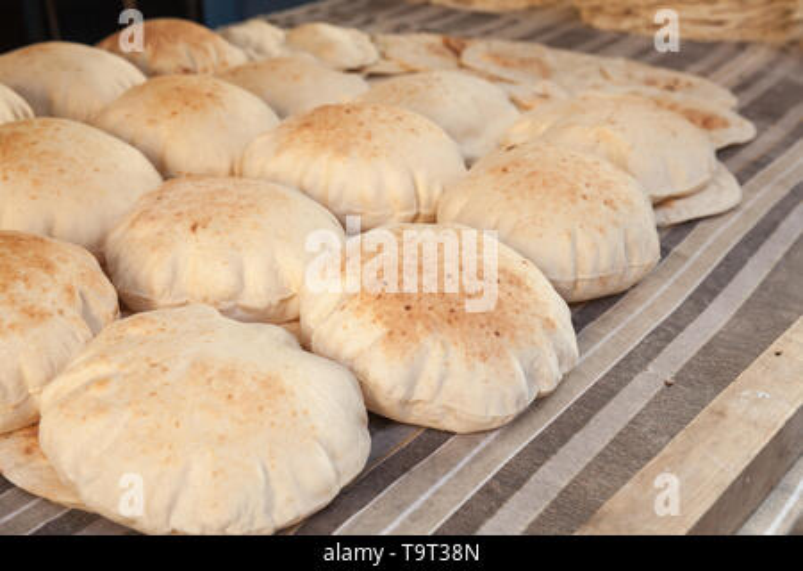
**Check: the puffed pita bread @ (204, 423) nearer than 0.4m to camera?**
no

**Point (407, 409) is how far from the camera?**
I'd estimate 76.3cm.

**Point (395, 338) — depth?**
Maybe 75.9cm.

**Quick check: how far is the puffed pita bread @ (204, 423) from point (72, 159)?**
approx 28.0cm

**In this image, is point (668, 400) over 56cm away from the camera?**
yes

